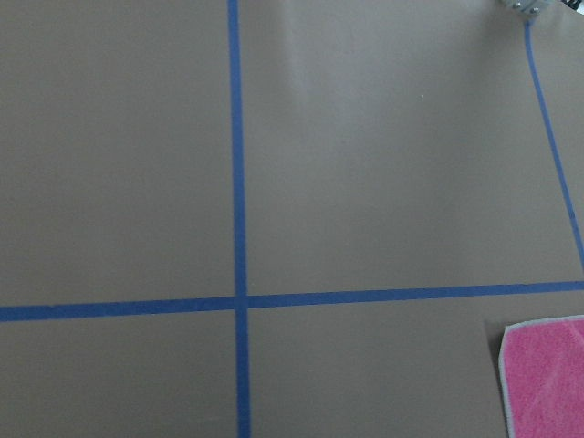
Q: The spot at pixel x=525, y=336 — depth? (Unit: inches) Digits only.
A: 15.0
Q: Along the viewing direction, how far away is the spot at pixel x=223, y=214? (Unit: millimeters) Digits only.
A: 308
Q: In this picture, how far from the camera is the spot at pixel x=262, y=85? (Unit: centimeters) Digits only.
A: 34.7
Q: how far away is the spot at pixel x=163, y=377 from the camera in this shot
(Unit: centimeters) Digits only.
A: 26.6
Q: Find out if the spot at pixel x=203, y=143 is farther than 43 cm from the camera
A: no
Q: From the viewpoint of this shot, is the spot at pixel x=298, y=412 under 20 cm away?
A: no
